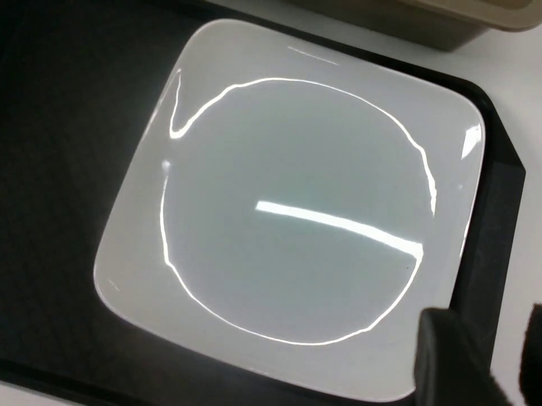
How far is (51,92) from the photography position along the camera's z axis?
0.39 meters

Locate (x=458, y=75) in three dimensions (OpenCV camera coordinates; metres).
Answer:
(0.153, -0.104, 0.411)

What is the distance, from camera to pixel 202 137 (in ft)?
1.25

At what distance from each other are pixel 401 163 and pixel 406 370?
147 mm

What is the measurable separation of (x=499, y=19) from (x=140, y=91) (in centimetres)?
25.8

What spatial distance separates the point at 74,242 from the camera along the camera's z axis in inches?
14.39

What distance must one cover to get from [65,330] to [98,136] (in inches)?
5.43

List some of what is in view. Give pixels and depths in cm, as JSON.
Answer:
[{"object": "large white plate", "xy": [296, 208], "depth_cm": 37.0}, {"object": "black tray", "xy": [20, 170], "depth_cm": 37.8}]

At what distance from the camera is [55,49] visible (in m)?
0.40

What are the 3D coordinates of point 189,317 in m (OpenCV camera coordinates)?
(-0.054, 0.077, 0.349)

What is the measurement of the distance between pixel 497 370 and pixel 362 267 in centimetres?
12.0

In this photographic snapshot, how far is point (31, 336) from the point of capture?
34.9 centimetres

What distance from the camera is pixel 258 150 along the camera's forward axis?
0.38 m

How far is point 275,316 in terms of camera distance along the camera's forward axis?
0.35 meters

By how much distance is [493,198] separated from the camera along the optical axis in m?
0.35
